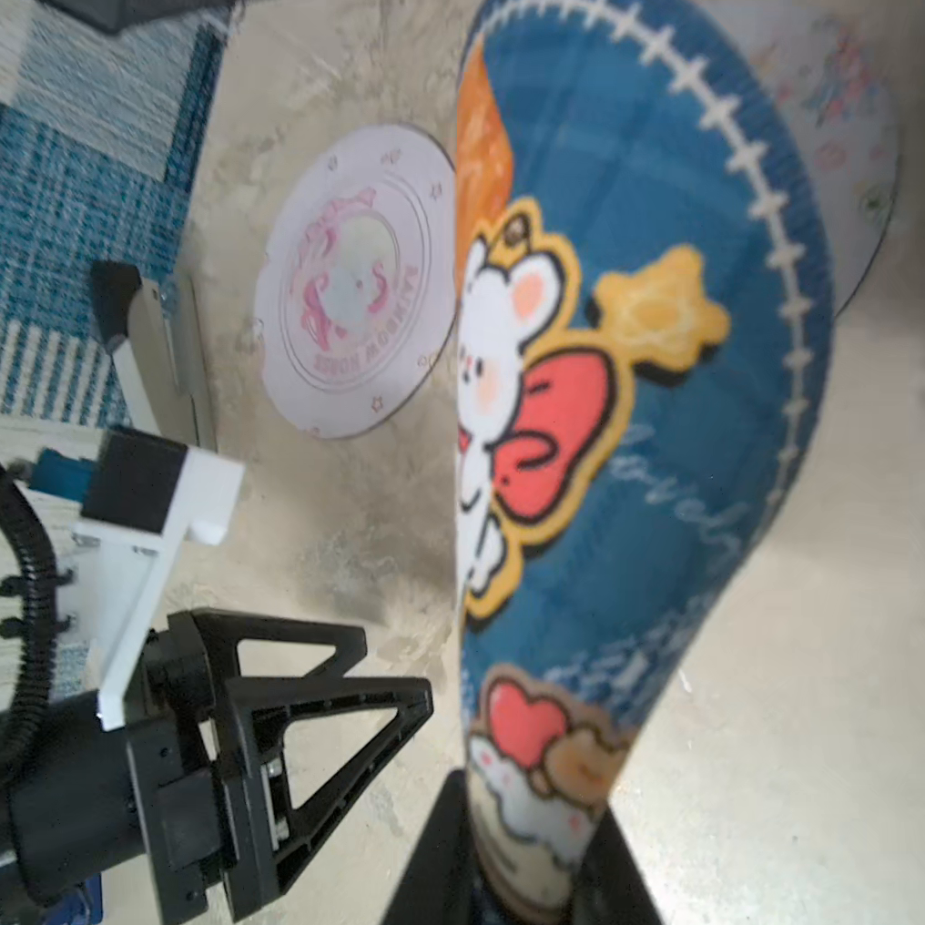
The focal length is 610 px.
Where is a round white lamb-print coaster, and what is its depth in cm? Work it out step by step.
Position in the image: (357, 296)
Endpoints: (354, 132), (354, 433)
Apparent size = 433 - 132 = 301 px
Actual size: about 18.0 cm
Depth = focal length * actual size / apparent size = 610 * 18.0 / 301 = 36.5 cm
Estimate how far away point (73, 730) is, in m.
0.202
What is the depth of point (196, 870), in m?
0.191
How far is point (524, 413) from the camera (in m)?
0.062
